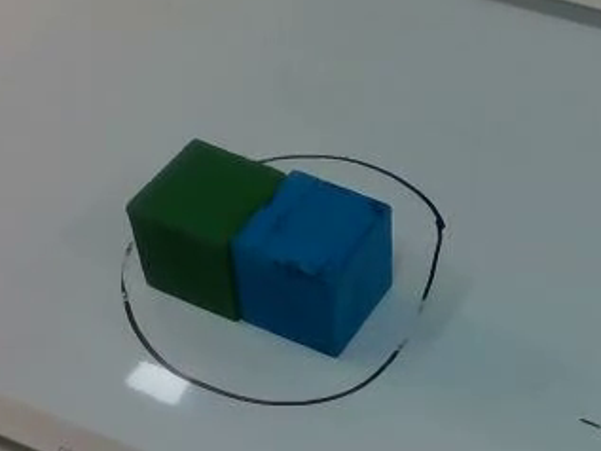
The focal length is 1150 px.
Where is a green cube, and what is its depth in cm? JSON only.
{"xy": [186, 218], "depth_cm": 48.1}
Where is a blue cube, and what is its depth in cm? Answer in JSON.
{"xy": [313, 252], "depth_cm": 46.8}
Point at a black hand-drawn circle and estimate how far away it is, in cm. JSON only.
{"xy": [363, 163], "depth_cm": 58.4}
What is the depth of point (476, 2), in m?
0.680
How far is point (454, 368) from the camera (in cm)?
49.7
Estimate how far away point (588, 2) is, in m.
0.688
